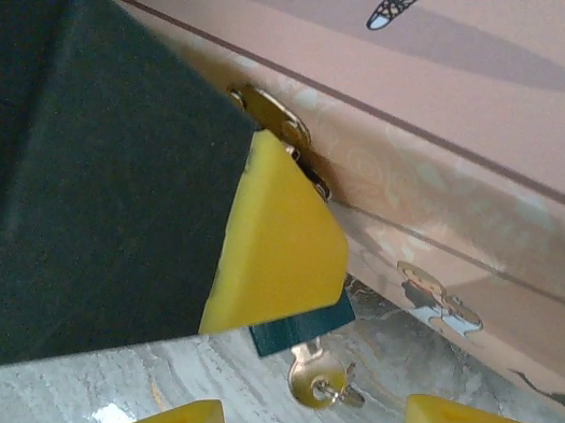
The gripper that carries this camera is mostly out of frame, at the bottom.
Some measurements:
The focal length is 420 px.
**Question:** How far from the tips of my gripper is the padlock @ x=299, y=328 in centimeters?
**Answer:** Approximately 2.0 cm.

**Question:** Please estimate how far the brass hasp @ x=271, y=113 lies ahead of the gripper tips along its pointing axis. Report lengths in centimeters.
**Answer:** Approximately 2.5 cm.

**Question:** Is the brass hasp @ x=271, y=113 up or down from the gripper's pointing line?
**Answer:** Up.

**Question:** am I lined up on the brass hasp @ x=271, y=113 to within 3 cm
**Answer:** No.

